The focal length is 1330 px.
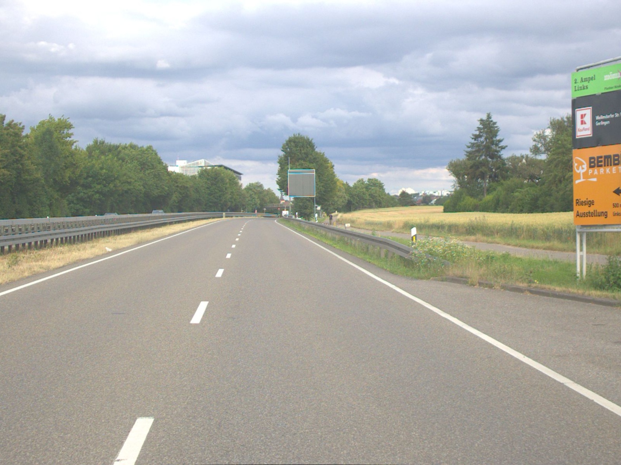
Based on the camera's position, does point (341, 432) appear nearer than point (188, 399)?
Yes

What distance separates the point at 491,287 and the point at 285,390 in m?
14.4

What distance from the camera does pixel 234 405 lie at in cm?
1056

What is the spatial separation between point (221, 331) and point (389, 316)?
10.9ft

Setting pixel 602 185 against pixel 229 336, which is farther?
pixel 602 185

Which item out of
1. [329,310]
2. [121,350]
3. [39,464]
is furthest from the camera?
[329,310]

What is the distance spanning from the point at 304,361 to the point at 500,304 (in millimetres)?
8450

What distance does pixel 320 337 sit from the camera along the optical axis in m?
16.0

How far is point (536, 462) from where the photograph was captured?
26.9 ft

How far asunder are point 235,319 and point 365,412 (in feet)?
28.1

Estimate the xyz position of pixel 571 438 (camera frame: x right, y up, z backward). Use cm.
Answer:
(178, -140, -909)

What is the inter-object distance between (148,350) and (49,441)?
5677mm

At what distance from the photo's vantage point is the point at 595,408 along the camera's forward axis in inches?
415

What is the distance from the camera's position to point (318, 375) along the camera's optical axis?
1228 centimetres

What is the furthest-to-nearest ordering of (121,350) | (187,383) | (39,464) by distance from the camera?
1. (121,350)
2. (187,383)
3. (39,464)

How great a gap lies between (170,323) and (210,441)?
29.3 feet

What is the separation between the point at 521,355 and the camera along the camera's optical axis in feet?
46.3

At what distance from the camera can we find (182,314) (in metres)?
19.2

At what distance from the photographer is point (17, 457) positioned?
8.22 m

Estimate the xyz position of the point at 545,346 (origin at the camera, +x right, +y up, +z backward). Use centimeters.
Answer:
(268, -129, -1518)

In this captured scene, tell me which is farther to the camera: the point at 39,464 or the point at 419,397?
the point at 419,397

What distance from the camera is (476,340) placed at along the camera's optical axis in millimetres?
15702

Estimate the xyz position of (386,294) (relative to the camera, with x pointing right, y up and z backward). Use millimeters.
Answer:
(1372, -1114, -23901)
